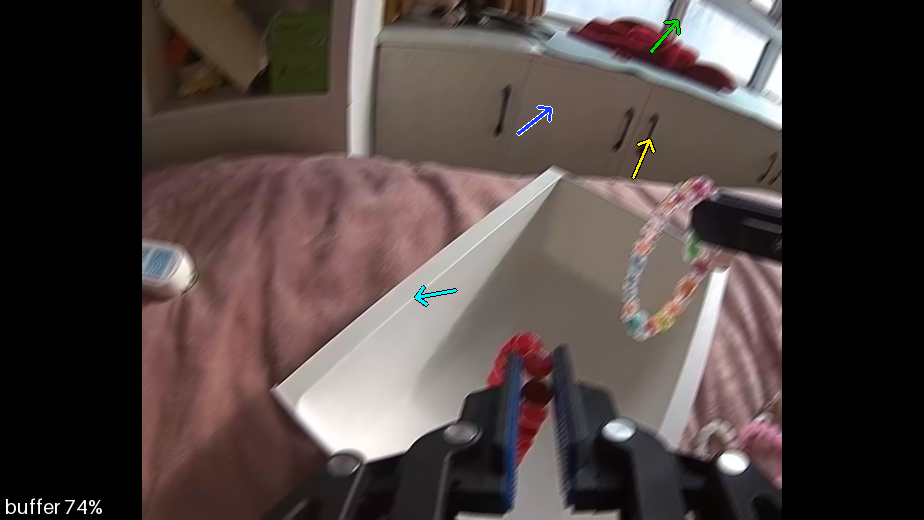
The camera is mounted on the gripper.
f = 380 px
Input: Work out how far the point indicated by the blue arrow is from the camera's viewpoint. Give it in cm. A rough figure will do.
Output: 88
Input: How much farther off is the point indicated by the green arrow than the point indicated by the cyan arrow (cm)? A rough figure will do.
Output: 97
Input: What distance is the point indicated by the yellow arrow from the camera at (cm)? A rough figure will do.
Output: 96
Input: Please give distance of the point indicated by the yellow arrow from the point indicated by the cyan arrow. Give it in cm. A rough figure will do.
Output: 100
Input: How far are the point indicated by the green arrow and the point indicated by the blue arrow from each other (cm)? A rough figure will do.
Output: 101
